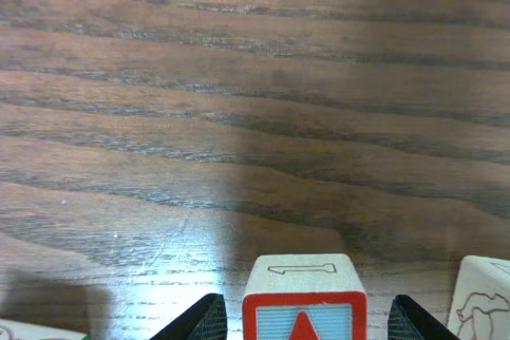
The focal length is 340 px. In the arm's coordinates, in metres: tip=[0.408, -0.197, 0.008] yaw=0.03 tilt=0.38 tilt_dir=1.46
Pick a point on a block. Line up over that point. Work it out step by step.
Block: at (304, 321)
Where the gripper would land: (301, 311)
Error right in the picture ≈ 0.000 m
Error up in the picture ≈ 0.004 m
Picture right, in the arm's axes = (cos(yaw), sin(yaw)) = (cos(0.03), sin(0.03)) = (1.000, 0.030)
Picture up, in the arm's axes = (-sin(yaw), cos(yaw)) = (-0.030, 1.000)
Move = error right × picture right + error up × picture up = 0.000 × (1.000, 0.030) + 0.004 × (-0.030, 1.000) = (0.000, 0.004) m
Goal = tip + move = (0.408, -0.197) + (0.000, 0.004) = (0.408, -0.193) m
Distance to move = √(0.000² + 0.004²) = 0.004 m
Lined up already (within 0.02 m)? 0.004 < 0.02, so yes
